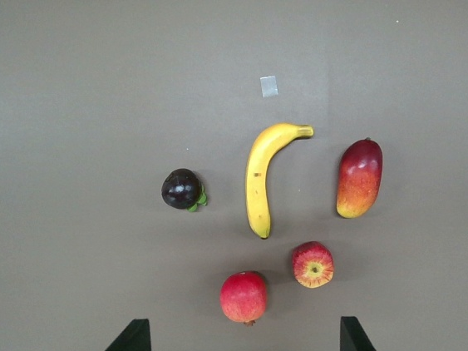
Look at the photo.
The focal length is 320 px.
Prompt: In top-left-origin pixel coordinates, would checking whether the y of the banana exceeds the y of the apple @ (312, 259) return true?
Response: no

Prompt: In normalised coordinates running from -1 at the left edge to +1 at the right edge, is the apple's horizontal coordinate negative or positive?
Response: positive

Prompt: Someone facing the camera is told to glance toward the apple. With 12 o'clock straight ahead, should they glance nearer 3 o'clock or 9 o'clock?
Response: 9 o'clock

